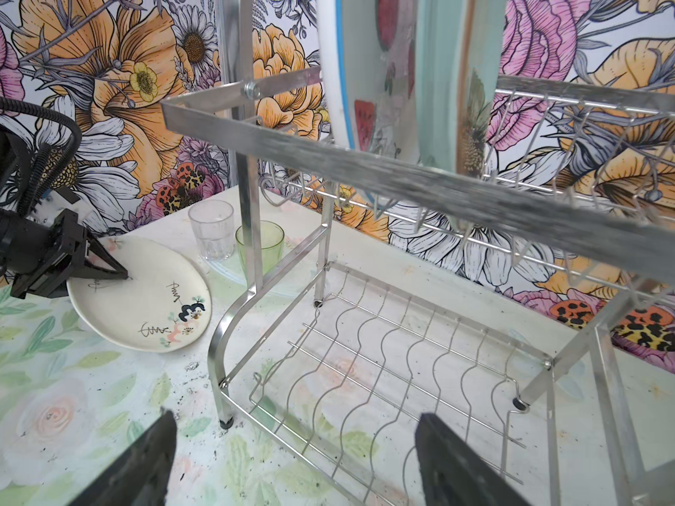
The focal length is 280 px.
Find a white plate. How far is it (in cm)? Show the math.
Pixel: (149, 311)
Opposite edges: (109, 340), (177, 253)
Size in the image = sqrt((177 - 109)^2 + (340 - 253)^2) = 110 px
Actual size: about 17.2 cm
Depth = focal length * actual size / size in the image = 280 * 17.2 / 110 = 43.8 cm
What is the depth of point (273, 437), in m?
0.278
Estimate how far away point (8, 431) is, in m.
0.328
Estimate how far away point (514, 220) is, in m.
0.080
